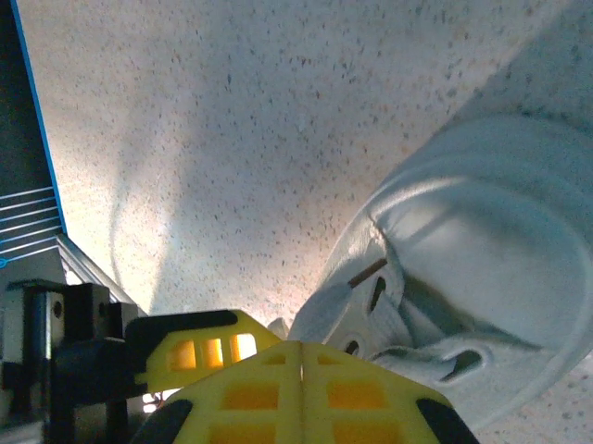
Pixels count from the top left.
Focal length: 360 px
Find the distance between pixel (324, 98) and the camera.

7.4 inches.

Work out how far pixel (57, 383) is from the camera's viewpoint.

4.7 inches.

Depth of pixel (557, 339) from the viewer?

4.2 inches.

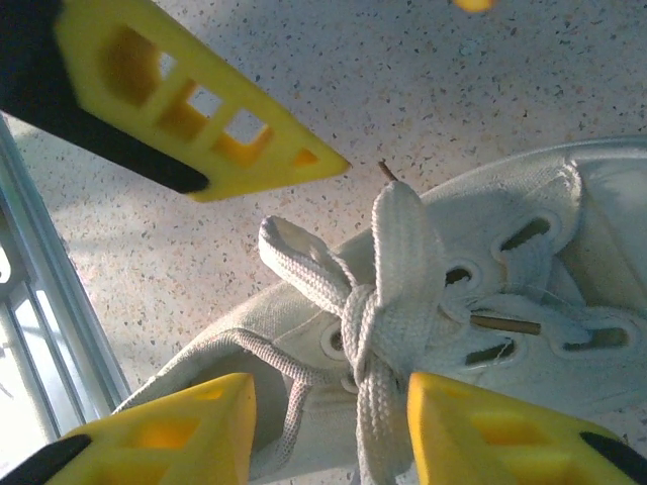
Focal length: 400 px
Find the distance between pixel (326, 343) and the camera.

4.8 inches.

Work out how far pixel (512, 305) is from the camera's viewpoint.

4.6 inches.

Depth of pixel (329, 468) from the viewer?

5.3 inches.

